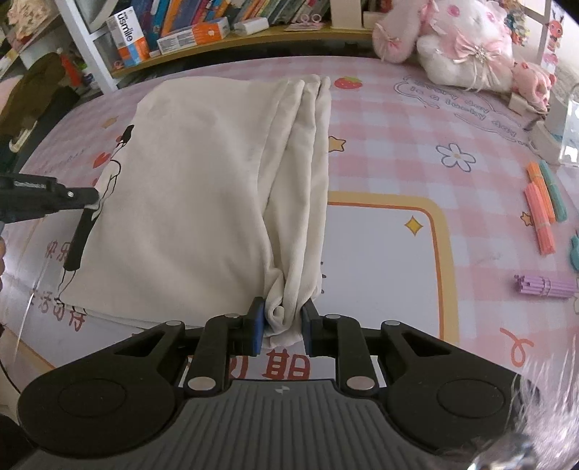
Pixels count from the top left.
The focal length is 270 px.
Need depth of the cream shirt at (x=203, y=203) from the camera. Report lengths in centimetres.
Its depth is about 18.8cm.
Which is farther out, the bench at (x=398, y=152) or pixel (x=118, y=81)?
Looks like pixel (x=118, y=81).
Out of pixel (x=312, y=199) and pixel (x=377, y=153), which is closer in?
It looks like pixel (x=312, y=199) is nearer.
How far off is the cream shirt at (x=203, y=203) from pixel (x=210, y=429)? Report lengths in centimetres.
I'd say 16.4cm.
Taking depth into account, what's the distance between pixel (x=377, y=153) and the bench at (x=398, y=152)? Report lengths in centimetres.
The distance is about 2.2cm.
